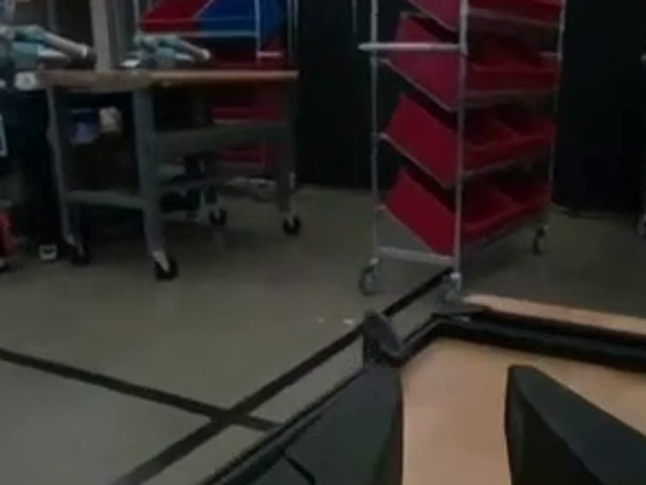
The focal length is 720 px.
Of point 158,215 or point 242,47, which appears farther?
point 242,47

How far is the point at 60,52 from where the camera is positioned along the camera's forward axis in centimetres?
404.2

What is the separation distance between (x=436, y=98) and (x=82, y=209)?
200.6 cm

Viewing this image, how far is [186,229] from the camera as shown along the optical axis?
15.600ft

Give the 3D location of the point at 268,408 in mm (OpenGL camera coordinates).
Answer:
(-167, -531, -2294)

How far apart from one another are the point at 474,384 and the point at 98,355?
2.286 metres

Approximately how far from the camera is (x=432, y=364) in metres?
0.786

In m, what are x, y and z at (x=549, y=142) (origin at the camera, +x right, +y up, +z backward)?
(1.201, 0.525, -3.707)

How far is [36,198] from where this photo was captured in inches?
156.31

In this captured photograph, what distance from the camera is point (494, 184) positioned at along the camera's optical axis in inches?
137.01

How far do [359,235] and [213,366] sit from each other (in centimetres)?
202.3

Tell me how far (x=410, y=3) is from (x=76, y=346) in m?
1.964

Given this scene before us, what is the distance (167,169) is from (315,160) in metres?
1.738

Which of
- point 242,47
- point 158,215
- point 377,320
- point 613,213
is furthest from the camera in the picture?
point 242,47

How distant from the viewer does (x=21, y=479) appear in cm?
195.5

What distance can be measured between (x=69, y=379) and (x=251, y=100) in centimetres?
241.9

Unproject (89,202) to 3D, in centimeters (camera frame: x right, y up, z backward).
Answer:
(-116.9, 19.6, -378.1)

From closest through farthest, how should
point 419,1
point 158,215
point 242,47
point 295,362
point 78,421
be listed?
point 78,421
point 295,362
point 419,1
point 158,215
point 242,47

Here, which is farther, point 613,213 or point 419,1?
point 613,213

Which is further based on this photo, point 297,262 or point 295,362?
point 297,262

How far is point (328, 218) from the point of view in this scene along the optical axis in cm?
493.9

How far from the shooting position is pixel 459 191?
312.6 cm

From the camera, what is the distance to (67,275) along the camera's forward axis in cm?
379.8
